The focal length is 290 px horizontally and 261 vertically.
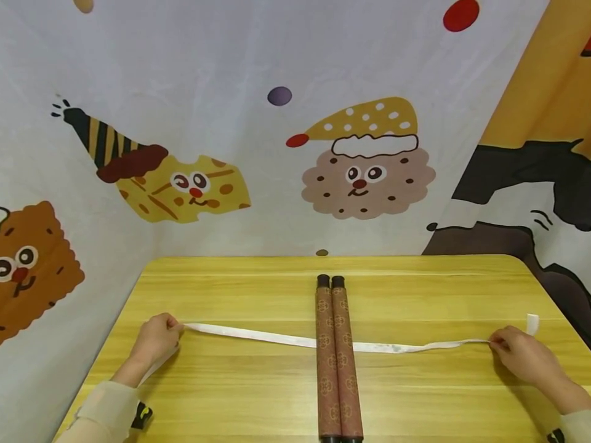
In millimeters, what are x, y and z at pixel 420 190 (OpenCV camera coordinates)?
(268, -72, 611)

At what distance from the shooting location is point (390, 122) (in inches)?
19.54

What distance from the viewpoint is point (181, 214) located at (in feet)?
2.204

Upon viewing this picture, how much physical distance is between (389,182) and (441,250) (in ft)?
1.036

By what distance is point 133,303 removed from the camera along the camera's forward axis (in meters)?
0.678

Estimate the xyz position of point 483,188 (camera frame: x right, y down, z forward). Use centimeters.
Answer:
(40.1, -7.7, 60.7)

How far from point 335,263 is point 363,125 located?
414 mm

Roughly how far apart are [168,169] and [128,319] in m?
0.378

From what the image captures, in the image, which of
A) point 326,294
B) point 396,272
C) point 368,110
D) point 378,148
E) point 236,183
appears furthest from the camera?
point 396,272

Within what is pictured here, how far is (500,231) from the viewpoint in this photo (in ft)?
2.395

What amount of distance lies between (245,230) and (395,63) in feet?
1.586

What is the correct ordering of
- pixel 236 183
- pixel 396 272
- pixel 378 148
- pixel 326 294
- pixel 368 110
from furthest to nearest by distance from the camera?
pixel 396 272 → pixel 326 294 → pixel 236 183 → pixel 378 148 → pixel 368 110

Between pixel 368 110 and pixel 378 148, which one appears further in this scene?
pixel 378 148

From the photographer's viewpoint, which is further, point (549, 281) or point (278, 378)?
point (549, 281)

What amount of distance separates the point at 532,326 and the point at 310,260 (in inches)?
20.55

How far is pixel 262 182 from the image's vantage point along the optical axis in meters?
0.590

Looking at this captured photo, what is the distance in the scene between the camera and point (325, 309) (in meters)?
0.630

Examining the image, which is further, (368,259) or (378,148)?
(368,259)

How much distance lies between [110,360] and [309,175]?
0.570 meters

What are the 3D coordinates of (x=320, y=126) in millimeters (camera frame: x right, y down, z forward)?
(43, -181, 498)

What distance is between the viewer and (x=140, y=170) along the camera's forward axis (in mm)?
564

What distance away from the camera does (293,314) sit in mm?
656

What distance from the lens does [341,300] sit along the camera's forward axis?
646mm
